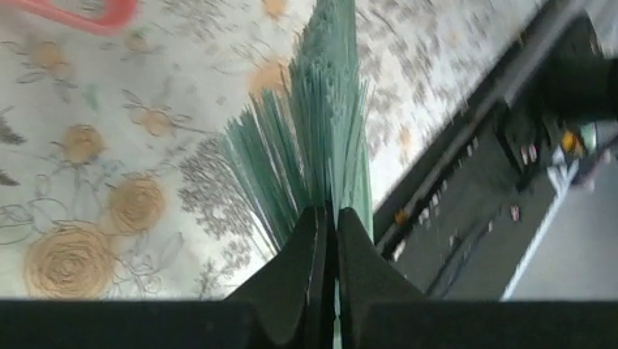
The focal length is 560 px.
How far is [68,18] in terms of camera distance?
0.227 metres

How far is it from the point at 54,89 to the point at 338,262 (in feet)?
0.684

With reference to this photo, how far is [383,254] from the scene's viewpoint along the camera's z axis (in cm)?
39.5

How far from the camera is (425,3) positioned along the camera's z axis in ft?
1.362

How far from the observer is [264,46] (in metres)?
0.331

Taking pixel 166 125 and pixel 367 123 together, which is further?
pixel 367 123

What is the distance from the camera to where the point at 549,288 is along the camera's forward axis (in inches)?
20.36

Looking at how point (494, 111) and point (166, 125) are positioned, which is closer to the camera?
point (166, 125)

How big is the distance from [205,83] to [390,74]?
14.5 centimetres

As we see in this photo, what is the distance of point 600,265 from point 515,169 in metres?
0.187

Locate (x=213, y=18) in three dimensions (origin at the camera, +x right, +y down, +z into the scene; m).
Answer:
(-0.053, -0.087, 0.311)

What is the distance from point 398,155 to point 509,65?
0.165m

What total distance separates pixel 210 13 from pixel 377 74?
129mm

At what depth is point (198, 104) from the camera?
307mm

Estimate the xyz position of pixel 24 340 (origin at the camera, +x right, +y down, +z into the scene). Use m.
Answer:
(-0.017, 0.010, 0.035)

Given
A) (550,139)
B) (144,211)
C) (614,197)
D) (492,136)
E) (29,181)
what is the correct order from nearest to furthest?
(29,181), (144,211), (492,136), (550,139), (614,197)

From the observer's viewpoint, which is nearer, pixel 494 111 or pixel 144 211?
pixel 144 211

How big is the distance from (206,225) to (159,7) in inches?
4.68

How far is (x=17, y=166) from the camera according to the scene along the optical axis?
25.6 cm

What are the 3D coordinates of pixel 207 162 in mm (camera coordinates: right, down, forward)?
(-55, -7, 311)

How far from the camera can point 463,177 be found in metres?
0.440

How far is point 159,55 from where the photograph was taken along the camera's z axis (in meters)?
0.293

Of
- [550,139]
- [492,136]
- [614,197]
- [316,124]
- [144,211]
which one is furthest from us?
[614,197]
